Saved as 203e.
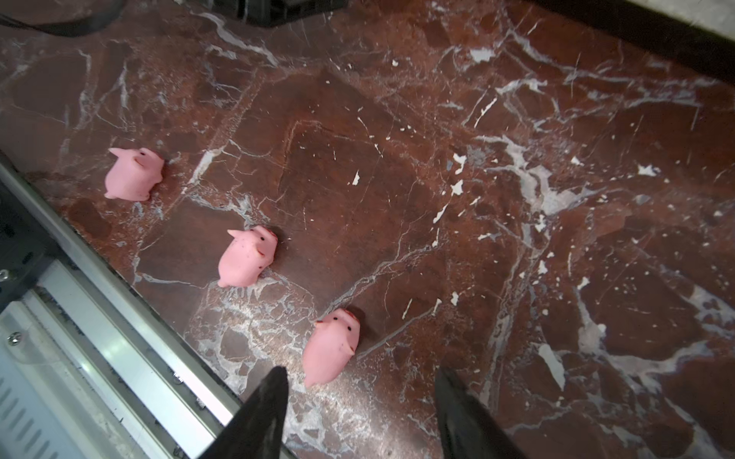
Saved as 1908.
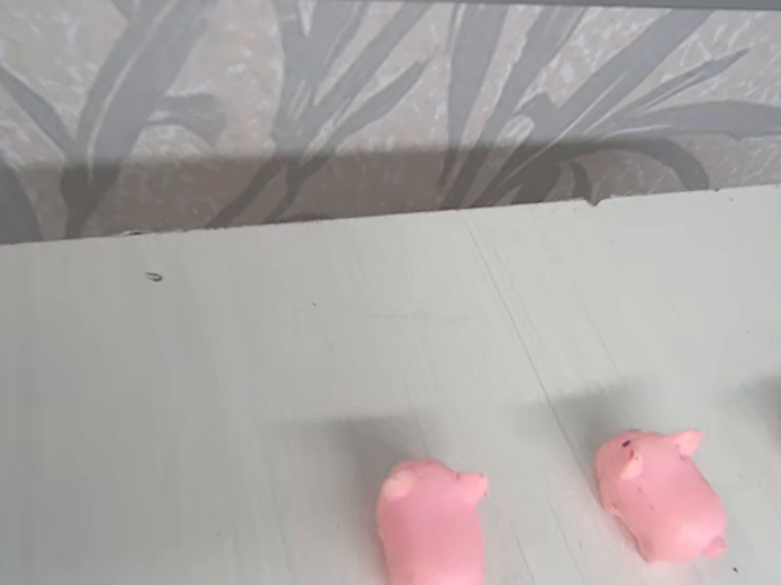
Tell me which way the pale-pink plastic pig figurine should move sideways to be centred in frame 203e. Right
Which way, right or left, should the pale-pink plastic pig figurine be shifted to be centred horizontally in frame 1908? Left
